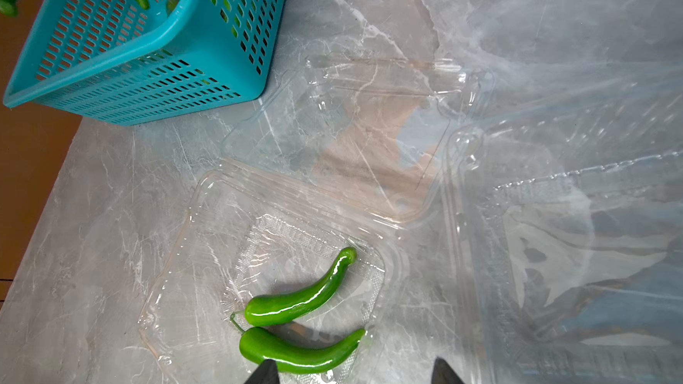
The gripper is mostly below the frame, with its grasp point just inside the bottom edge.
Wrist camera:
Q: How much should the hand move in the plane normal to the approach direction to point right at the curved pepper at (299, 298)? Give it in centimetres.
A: left 4.1 centimetres, then down 4.4 centimetres
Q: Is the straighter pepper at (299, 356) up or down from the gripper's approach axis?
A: down
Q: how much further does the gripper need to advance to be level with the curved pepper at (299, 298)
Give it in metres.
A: ~0.088 metres
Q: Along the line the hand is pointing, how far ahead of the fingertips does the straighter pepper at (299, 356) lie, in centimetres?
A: ~6.5 centimetres
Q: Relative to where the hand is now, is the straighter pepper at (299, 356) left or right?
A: left
